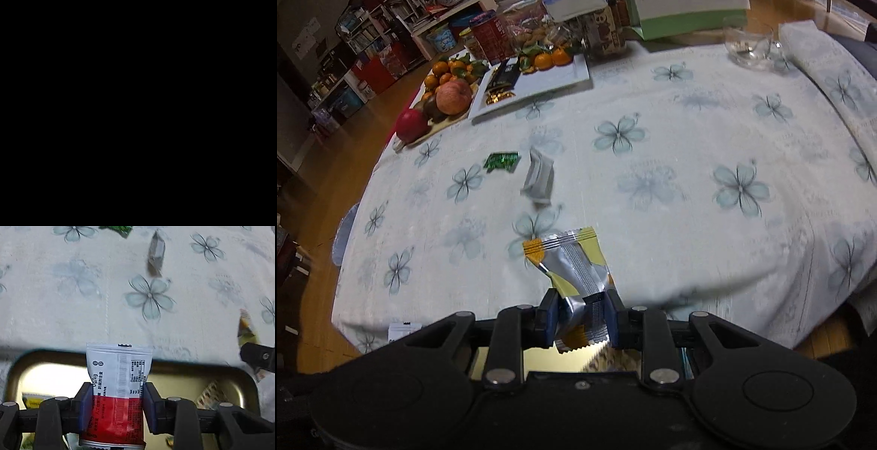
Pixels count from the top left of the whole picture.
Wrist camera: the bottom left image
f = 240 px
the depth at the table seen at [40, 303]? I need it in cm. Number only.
30.4
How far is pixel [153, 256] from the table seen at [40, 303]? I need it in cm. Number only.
17.5
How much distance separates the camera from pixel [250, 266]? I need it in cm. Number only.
44.4
